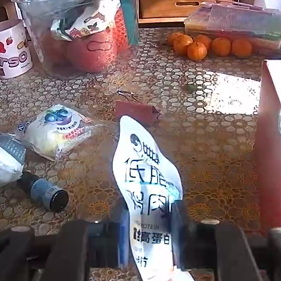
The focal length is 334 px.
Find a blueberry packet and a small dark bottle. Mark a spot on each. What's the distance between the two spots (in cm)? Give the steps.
Blueberry packet: pixel (61, 130), depth: about 35.7 cm
Small dark bottle: pixel (46, 190), depth: about 30.1 cm
Gap in the image plane: about 5.7 cm
Depth gap = 35.7 - 30.1 = 5.6 cm
Distance = sqrt(gap in the image plane^2 + depth gap^2) = sqrt(5.7^2 + 5.6^2) = 8.0 cm
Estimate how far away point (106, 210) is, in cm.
30.7
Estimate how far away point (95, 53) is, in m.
0.52
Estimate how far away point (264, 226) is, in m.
0.26
